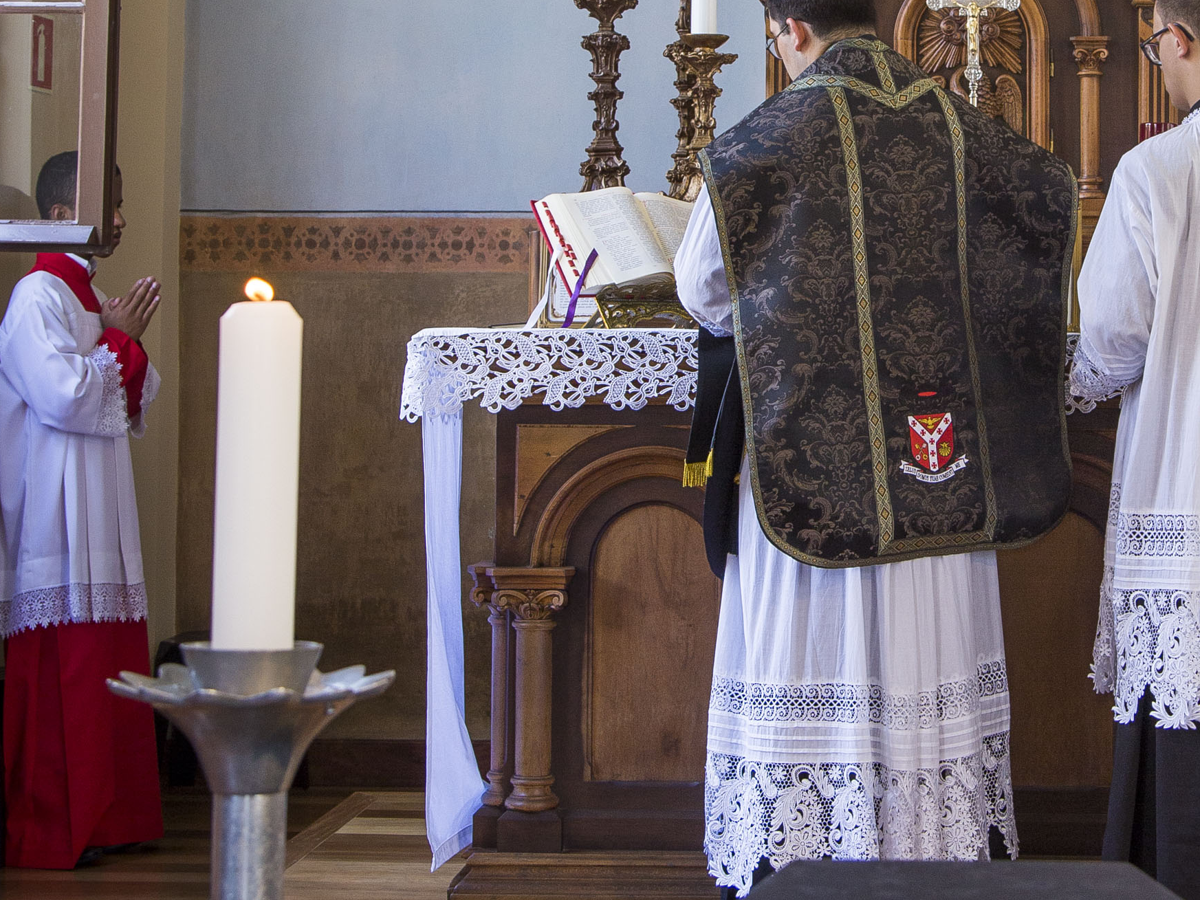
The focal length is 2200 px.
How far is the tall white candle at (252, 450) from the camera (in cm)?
151.5
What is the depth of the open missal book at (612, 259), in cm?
448.8
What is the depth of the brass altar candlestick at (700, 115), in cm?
496.1
